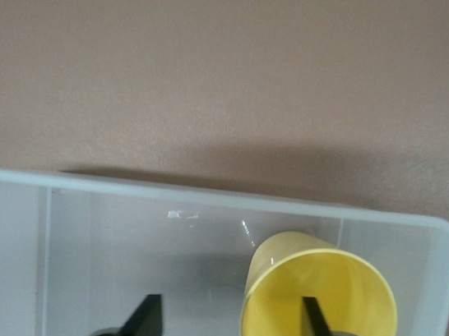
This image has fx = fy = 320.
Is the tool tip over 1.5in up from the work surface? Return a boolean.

true

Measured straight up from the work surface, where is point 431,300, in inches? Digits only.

3.6

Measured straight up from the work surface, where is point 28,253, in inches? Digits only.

0.0

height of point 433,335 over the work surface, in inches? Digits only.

3.7

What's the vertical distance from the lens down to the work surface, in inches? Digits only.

8.8

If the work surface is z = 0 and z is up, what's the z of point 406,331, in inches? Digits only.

3.0

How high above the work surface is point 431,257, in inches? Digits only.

3.4

